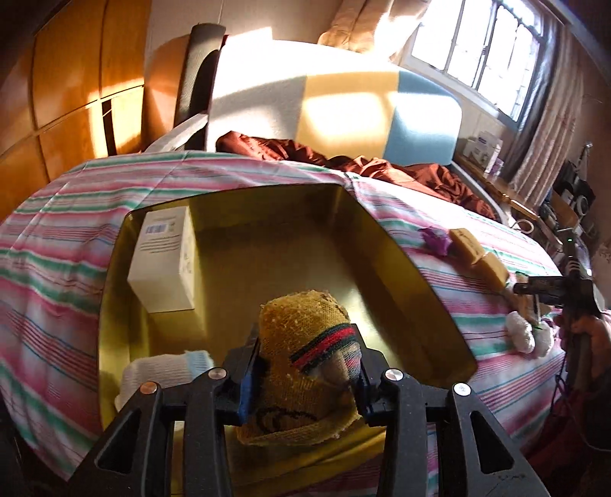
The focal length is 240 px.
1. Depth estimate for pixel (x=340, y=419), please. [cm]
8.0
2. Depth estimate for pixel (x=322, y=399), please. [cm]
8.1
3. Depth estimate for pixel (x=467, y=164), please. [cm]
96.2
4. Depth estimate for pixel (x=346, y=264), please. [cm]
27.2
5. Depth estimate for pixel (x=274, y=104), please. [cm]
75.3
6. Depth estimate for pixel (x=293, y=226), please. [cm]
30.2
